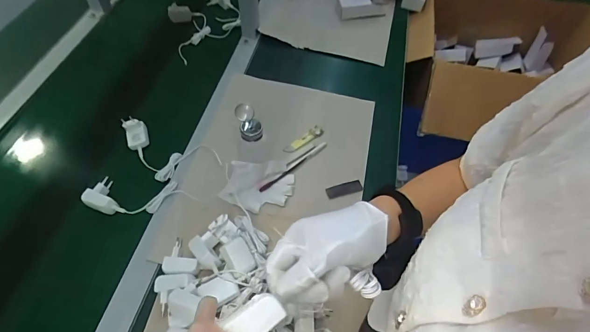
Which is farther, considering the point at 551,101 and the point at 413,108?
the point at 413,108

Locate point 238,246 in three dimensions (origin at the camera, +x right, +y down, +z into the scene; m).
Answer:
(-0.094, 0.133, 0.562)

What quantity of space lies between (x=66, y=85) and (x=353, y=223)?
4.061ft

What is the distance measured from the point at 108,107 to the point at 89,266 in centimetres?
80.3

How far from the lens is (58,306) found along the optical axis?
557mm

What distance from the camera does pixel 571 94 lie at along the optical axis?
0.253 m

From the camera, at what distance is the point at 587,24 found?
1.141 meters

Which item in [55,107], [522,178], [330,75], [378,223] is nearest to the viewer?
[522,178]

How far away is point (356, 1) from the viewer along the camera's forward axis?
40.66 inches

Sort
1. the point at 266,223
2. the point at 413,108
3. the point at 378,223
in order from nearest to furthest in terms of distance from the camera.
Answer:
1. the point at 378,223
2. the point at 266,223
3. the point at 413,108

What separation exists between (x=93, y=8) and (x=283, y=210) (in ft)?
2.668

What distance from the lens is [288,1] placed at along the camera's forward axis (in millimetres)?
1077

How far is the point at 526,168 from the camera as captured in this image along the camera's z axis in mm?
268

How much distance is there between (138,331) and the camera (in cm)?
52.5

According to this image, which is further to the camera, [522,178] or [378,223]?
[378,223]

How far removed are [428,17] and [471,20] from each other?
0.943 feet

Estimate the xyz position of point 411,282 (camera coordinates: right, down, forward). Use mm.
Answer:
(106, 106, 310)

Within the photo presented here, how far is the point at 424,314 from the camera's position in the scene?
277 mm

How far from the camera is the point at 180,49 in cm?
92.6

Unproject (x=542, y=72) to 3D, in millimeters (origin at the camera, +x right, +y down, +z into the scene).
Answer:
(887, -336, 1224)

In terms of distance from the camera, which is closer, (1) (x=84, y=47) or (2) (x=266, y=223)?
(2) (x=266, y=223)

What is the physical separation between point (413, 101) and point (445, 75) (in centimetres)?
11.8

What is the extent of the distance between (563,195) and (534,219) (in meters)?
0.023
